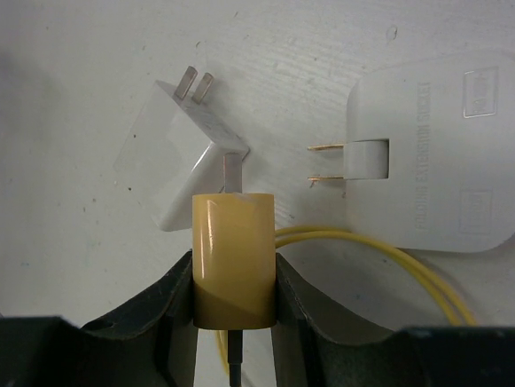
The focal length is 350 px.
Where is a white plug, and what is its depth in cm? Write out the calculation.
Pixel: (429, 175)
Opposite edges: (422, 62), (422, 248)
Apparent size = 248 - 62 = 186 px
Real size ≈ 6.3 cm
Depth = focal length · real size / apparent size = 350 · 6.3 / 186 = 11.9 cm
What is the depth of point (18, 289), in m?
0.34
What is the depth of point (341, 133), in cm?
14.8
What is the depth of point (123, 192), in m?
0.23
